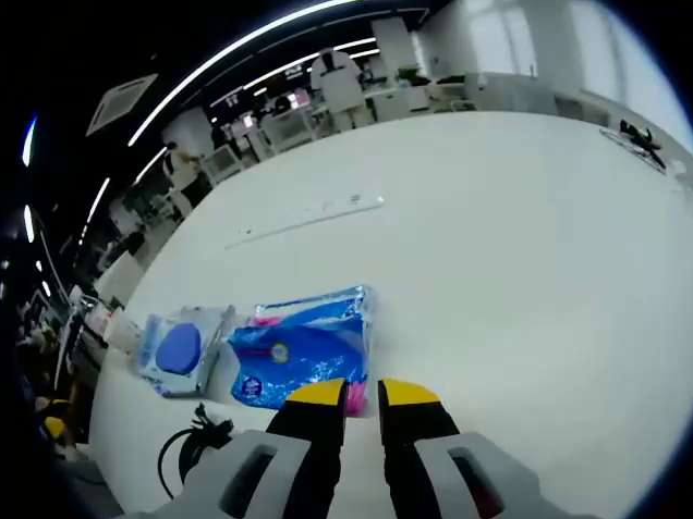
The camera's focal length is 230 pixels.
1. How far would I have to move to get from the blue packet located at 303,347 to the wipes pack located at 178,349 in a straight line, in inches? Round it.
Roughly 8 inches in a straight line.
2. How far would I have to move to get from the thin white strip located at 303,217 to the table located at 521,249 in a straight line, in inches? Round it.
Roughly 12 inches in a straight line.
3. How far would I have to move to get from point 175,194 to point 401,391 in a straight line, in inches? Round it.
Roughly 151 inches in a straight line.
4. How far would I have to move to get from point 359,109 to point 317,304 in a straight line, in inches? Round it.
Roughly 100 inches in a straight line.
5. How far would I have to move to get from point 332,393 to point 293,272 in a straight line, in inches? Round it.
Roughly 8 inches in a straight line.
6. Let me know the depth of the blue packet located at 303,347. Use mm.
The camera is 173 millimeters from the blue packet located at 303,347.
